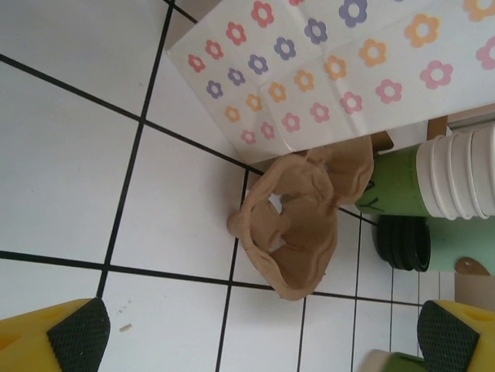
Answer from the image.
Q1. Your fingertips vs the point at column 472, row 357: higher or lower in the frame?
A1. Higher.

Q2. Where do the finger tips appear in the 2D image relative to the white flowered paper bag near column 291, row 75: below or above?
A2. Below.

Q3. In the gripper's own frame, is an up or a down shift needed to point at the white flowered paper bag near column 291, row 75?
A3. Up.

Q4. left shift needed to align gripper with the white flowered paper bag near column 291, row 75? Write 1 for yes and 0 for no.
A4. 0

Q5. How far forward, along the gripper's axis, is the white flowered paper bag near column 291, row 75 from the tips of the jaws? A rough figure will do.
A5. 0.15 m.

